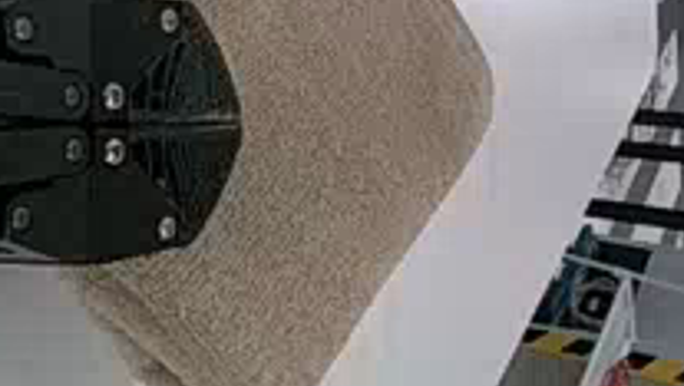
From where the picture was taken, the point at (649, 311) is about 2.362 m away.
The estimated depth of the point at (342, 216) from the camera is 0.256 m.
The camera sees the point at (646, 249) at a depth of 2.577 m.
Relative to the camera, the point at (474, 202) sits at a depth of 0.433 m.
